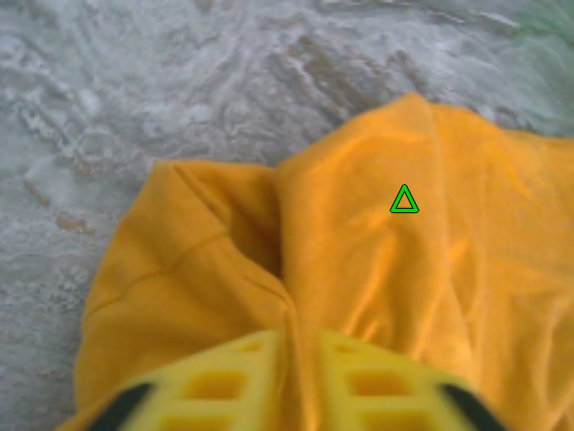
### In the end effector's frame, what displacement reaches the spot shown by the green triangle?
right: 0.040m / up: 0.021m / forward: 0.052m

